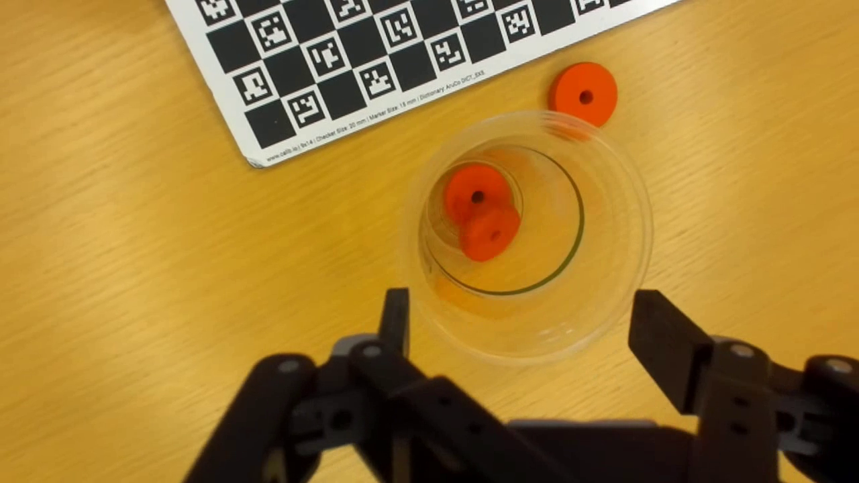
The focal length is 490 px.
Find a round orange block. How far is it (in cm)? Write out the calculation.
Pixel: (582, 98)
Endpoints: (556, 80), (617, 102)
Apparent size = sqrt((617 - 556)**2 + (102 - 80)**2) = 65 px
True size ~ 3.7 cm
Depth = focal length * true size / apparent size = 490 * 3.7 / 65 = 27.9 cm
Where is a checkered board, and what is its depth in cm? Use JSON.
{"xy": [317, 66], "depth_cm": 25.2}
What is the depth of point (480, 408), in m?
0.091
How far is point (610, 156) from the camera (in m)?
0.288
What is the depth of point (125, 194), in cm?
26.3
